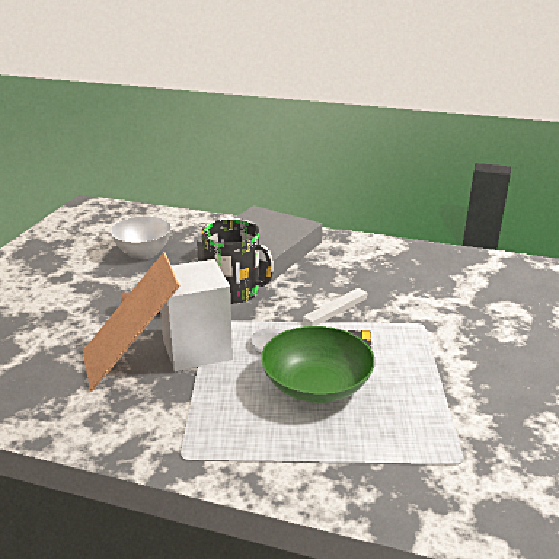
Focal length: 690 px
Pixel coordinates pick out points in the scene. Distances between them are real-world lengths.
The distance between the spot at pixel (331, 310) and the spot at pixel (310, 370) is 0.158m.
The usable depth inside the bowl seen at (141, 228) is 0.046m.
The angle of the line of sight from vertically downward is 60 deg.
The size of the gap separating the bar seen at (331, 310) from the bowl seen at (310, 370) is 0.072m.
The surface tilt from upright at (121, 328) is 43 deg.
